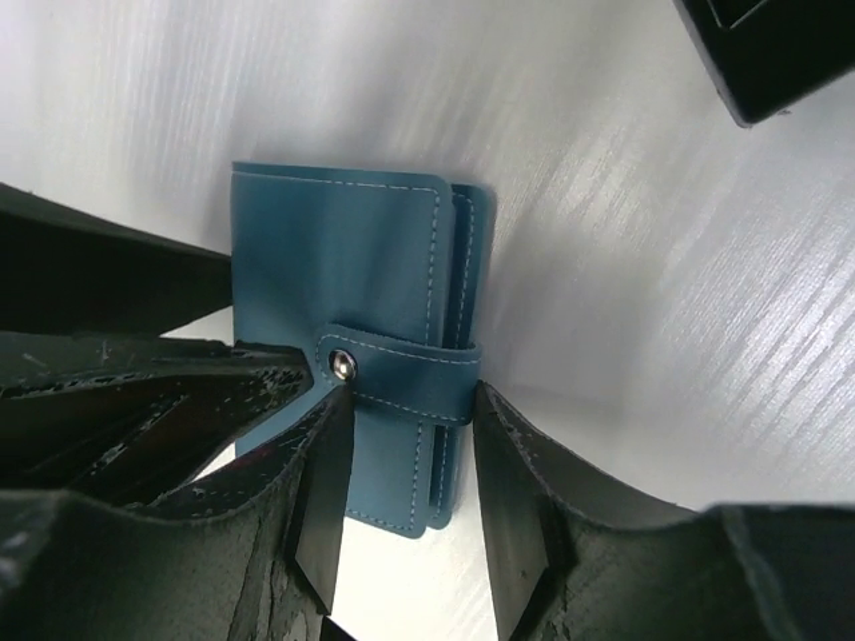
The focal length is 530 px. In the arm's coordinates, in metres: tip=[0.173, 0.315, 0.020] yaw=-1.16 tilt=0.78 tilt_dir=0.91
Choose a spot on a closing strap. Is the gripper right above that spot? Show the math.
Closing strap: at (402, 367)
Spot straight below the gripper: (414, 395)
Offset right in the image: about 0.000 m
Offset up in the image: about 0.010 m
Image right, in the arm's axes = (cos(yaw), sin(yaw)) = (cos(-1.16), sin(-1.16)) = (0.399, -0.917)
Image up, in the arm's axes = (-sin(yaw), cos(yaw)) = (0.917, 0.399)
Move = offset right * image right + offset up * image up = 0.000 * (0.399, -0.917) + 0.010 * (0.917, 0.399) = (0.009, 0.004) m
Goal = tip + move = (0.173, 0.315) + (0.009, 0.004) = (0.182, 0.319) m
Distance to move = sqrt(0.009^2 + 0.004^2) = 0.010 m
Lined up (within 0.02 m)? 0.010 < 0.02, so yes
